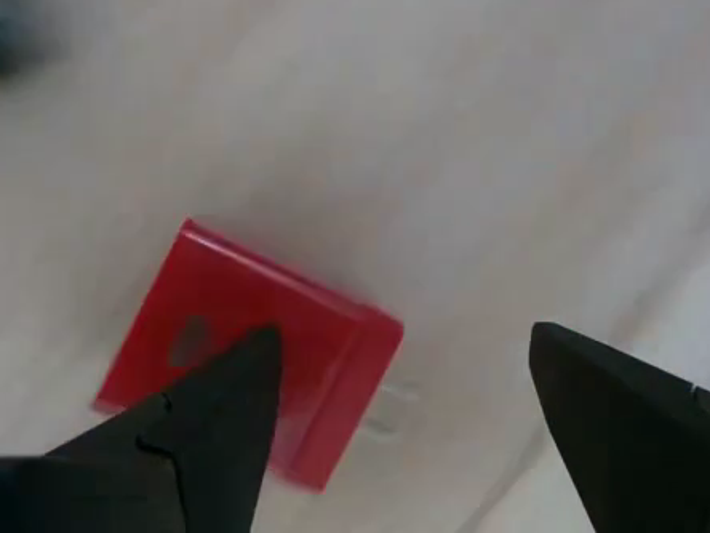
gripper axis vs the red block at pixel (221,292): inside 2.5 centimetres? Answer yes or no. No
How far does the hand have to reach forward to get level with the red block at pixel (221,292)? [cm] 1.0 centimetres in the pointing direction.
